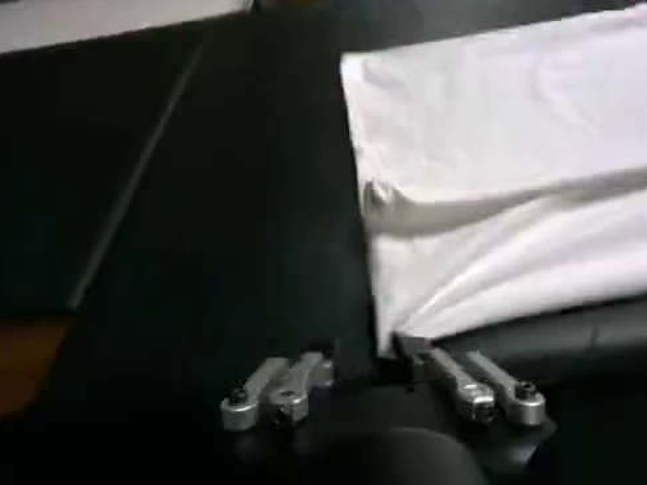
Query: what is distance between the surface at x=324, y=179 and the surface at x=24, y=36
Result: 76.1 centimetres.
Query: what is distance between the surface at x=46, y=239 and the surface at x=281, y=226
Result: 20.4 centimetres.
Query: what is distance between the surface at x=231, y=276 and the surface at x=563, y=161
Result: 24.2 centimetres.
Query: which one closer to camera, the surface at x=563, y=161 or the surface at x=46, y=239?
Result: The surface at x=563, y=161.
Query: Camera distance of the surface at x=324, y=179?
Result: 35.8 centimetres.
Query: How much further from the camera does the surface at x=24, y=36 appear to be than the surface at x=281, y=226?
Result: 46.8 centimetres.
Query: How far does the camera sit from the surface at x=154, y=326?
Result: 29.5 centimetres.
